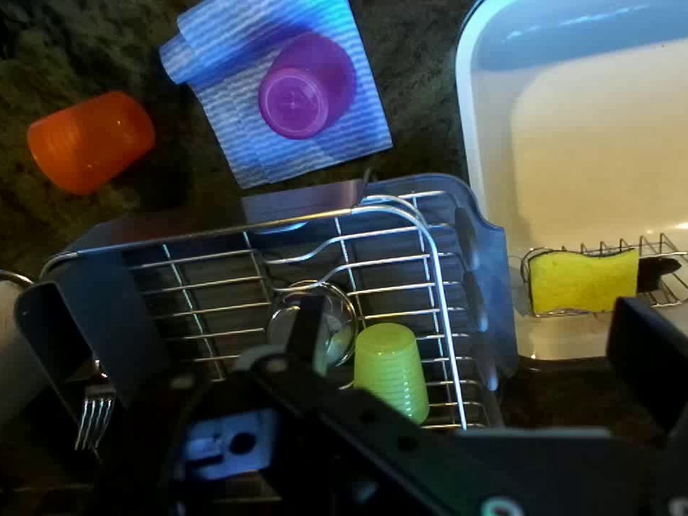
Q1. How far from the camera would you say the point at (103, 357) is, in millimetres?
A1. 468 millimetres

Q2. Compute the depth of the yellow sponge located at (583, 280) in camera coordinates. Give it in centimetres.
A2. 57.8 centimetres

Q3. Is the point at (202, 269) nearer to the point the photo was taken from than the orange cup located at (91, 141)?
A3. nope

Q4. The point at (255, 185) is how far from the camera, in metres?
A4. 0.524 metres

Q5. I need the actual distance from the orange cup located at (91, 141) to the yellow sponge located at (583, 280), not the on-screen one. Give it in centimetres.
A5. 51.5 centimetres

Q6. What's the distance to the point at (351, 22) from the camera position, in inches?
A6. 17.4 inches

